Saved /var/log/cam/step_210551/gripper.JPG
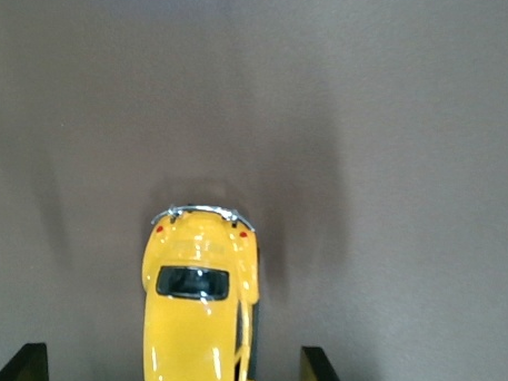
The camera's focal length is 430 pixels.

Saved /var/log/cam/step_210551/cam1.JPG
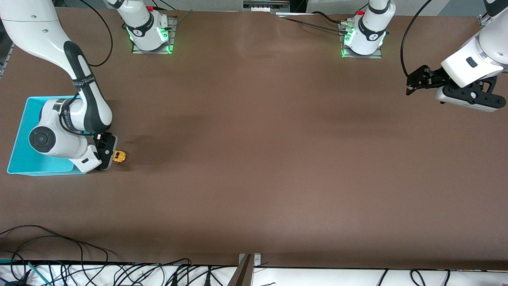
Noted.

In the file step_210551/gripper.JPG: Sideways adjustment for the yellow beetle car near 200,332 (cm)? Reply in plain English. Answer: Measured left/right from the fingertips, the yellow beetle car near 200,332 sits 0.9 cm to the right.
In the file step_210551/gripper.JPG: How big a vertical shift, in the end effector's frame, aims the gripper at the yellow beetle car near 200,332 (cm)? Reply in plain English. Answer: In the wrist camera image, the vertical offset of the yellow beetle car near 200,332 from the gripper's pointing line is 1.4 cm up.
